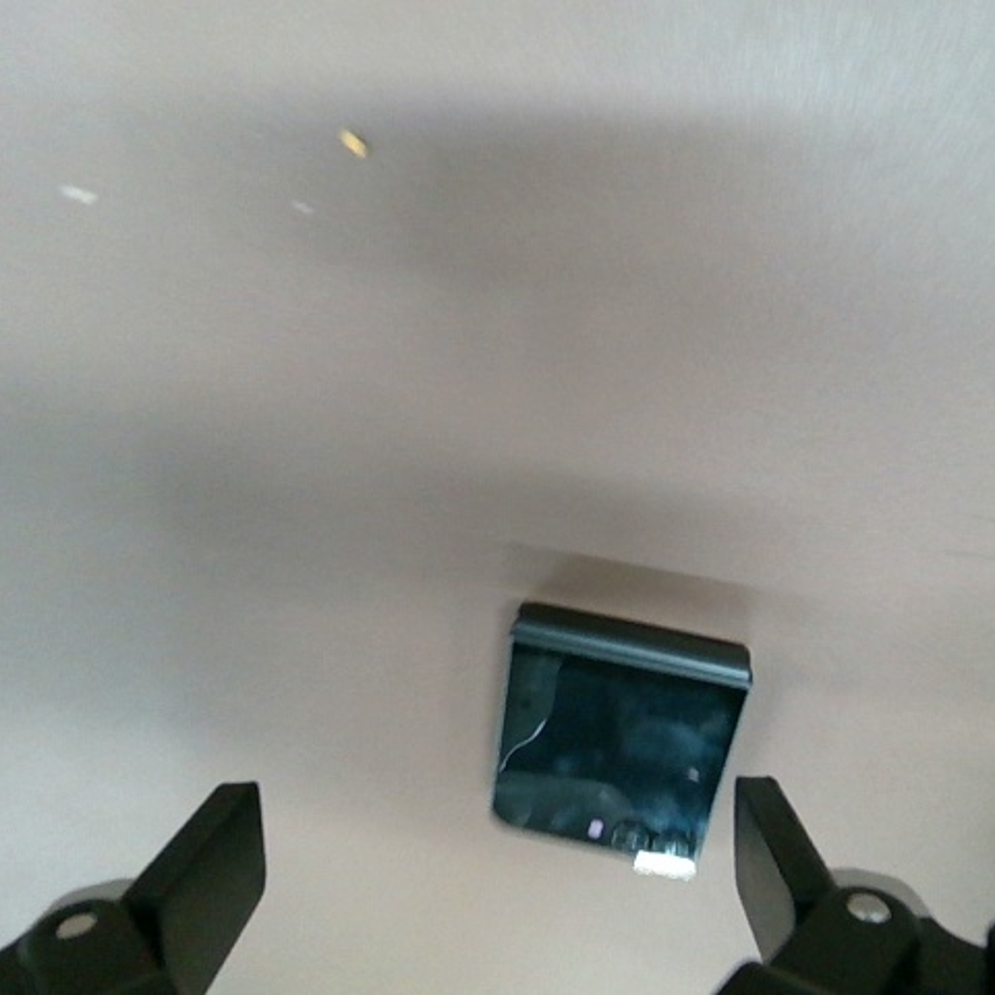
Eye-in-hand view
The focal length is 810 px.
How far away does the phone near (618, 747) sit from the point where this was shot?
0.252m.
I'd like to know the width of the phone near (618, 747).
0.070m.
